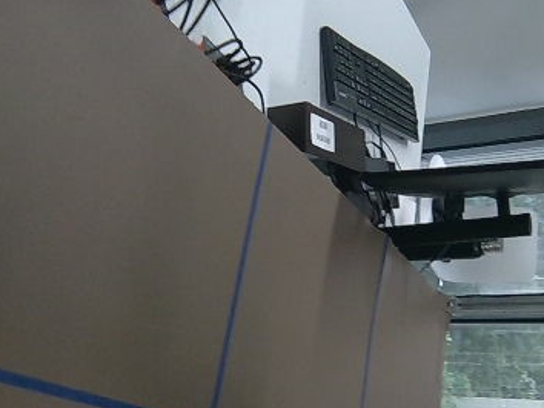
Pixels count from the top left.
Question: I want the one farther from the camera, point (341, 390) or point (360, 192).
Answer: point (360, 192)

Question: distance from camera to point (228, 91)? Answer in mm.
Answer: 848 millimeters

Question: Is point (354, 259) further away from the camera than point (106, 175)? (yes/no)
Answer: yes

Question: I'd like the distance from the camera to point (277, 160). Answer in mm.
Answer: 932 millimeters

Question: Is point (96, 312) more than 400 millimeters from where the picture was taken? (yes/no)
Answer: yes

